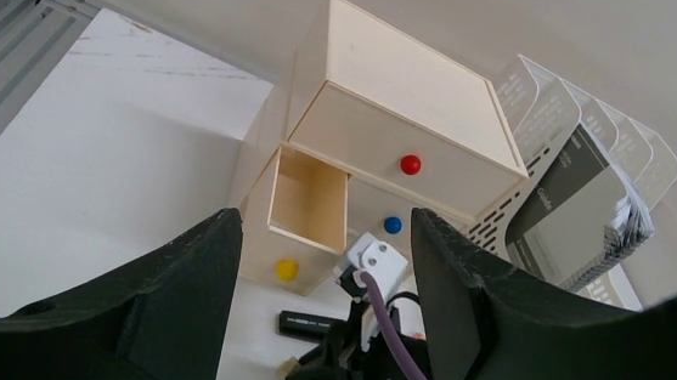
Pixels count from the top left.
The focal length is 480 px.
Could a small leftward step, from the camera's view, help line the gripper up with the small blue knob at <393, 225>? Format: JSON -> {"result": "no"}
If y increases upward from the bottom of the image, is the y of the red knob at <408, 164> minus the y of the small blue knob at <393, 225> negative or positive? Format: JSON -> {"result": "positive"}
